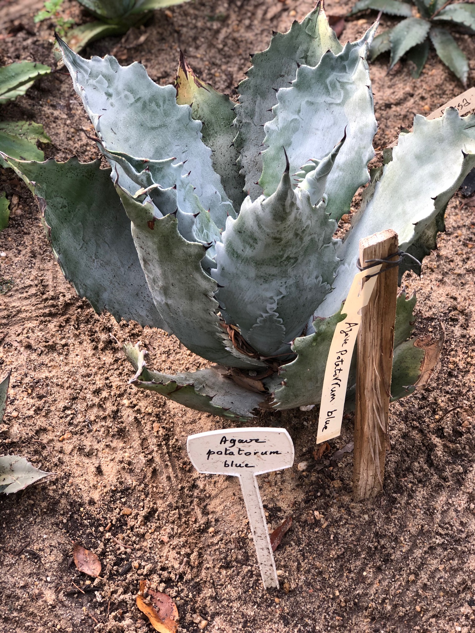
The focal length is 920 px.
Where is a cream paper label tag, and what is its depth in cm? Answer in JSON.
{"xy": [343, 356], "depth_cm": 80.0}
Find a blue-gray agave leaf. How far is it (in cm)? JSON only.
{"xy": [276, 266], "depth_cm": 83.7}
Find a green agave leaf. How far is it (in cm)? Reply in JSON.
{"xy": [325, 125], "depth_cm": 96.0}
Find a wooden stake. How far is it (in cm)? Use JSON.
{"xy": [373, 369], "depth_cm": 85.2}
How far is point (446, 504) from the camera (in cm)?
96.2
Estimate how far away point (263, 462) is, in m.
0.817
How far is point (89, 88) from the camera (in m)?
0.902
